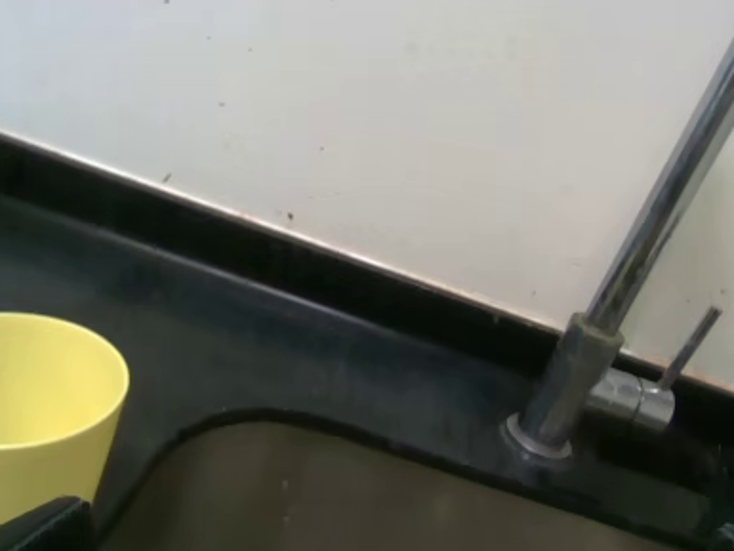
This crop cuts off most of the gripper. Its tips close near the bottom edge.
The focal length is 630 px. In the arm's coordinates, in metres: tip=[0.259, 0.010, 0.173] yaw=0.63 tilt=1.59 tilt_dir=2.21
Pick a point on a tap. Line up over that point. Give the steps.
Tap: pixel (649, 227)
Where the gripper would land: below the picture
Gap right in the picture ≈ 0.146 m
Gap up in the picture ≈ 0.286 m
Picture right, in the arm's axes = (cos(yaw), sin(yaw)) = (cos(0.63), sin(0.63)) = (0.808, 0.589)
Picture up, in the arm's axes = (-sin(yaw), cos(yaw)) = (-0.589, 0.808)
Move = gap right · picture right + gap up · picture up = 0.146 · (0.808, 0.589) + 0.286 · (-0.589, 0.808) = (-0.050, 0.317) m
New position = tip + move = (0.259, 0.010) + (-0.050, 0.317) = (0.209, 0.327) m
Distance to move = √((-0.050)² + 0.317²) = 0.321 m
Lined up before moving (within 0.02 m)? 0.321 ≥ 0.02, so no
